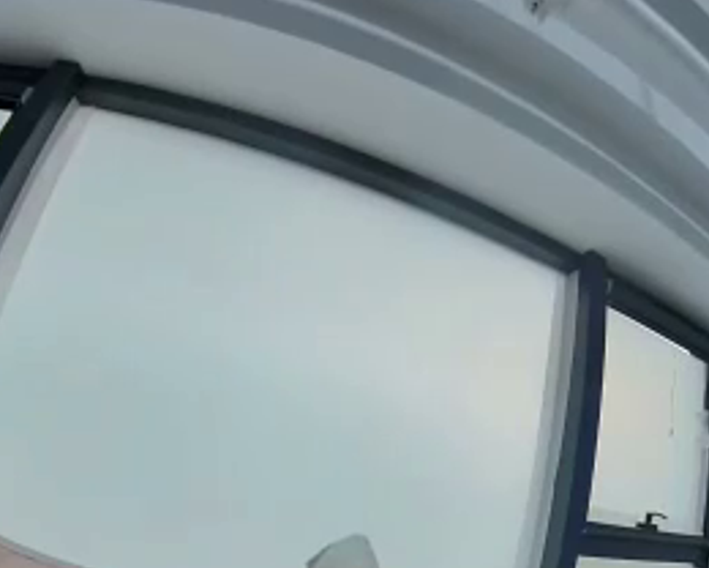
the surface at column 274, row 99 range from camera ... 1036 millimetres.
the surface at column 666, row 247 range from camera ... 1069 millimetres.
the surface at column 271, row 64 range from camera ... 930 millimetres.
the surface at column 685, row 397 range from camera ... 1238 millimetres.
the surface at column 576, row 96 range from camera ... 1018 millimetres.
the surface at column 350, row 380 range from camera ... 973 millimetres.
